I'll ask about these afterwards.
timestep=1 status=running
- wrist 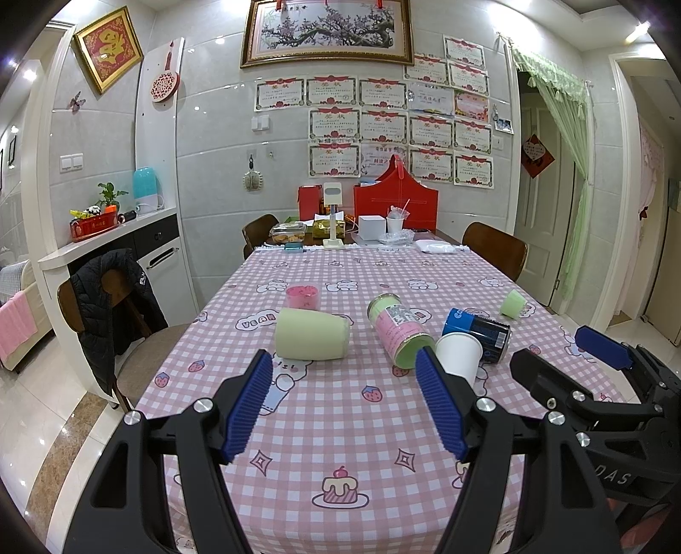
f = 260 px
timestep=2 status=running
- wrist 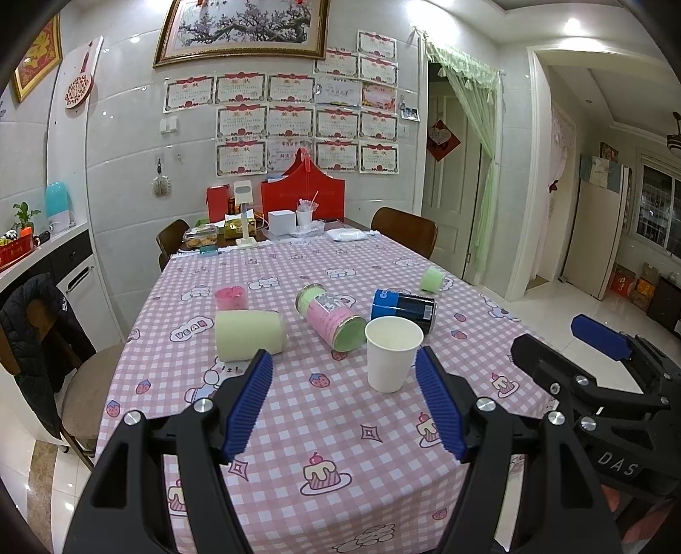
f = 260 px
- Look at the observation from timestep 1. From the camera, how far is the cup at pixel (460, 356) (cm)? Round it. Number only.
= 31
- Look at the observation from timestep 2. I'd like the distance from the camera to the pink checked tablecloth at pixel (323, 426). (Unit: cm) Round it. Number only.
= 28
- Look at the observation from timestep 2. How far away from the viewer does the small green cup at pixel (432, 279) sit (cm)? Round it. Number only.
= 59
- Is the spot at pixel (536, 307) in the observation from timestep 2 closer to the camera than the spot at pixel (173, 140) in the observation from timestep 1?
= No.
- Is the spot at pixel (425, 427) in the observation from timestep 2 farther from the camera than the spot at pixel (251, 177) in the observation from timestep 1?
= No.
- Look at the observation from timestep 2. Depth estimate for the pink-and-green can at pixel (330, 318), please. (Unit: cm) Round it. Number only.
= 40
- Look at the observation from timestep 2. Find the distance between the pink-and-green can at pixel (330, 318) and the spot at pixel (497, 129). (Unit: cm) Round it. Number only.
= 235
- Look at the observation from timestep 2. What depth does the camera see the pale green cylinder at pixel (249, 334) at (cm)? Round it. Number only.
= 35
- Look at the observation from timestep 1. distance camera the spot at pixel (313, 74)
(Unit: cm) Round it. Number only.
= 108
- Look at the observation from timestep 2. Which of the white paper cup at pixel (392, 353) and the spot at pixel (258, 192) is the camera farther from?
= spot at pixel (258, 192)
